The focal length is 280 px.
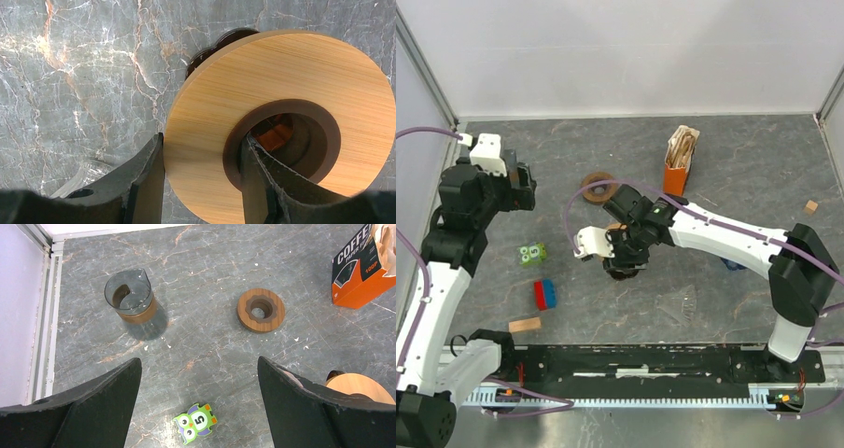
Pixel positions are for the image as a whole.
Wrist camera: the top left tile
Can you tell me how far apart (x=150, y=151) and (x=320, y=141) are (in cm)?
8.8

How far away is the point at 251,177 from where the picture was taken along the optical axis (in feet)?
0.328

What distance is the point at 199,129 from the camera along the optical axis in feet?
0.433

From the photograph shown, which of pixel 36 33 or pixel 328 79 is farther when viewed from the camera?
pixel 36 33

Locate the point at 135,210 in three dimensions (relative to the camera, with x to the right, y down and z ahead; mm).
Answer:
(-16, 25, 70)

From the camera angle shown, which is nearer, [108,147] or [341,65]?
[341,65]

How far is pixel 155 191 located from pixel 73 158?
181 mm

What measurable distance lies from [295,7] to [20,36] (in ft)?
0.679

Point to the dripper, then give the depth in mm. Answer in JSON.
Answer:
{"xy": [273, 134], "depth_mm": 160}

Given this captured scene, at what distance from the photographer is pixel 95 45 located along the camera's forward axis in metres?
0.212

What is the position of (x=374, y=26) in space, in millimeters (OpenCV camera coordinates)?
(144, -70, 220)

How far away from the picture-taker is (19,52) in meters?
0.210

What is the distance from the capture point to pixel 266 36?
4.62 inches

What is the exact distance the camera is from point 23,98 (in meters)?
0.225

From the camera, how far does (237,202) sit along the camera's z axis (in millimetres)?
152

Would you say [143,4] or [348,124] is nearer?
[348,124]

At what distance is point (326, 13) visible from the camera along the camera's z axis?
0.213 m

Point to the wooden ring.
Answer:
[296, 75]

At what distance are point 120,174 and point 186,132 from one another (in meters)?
0.047
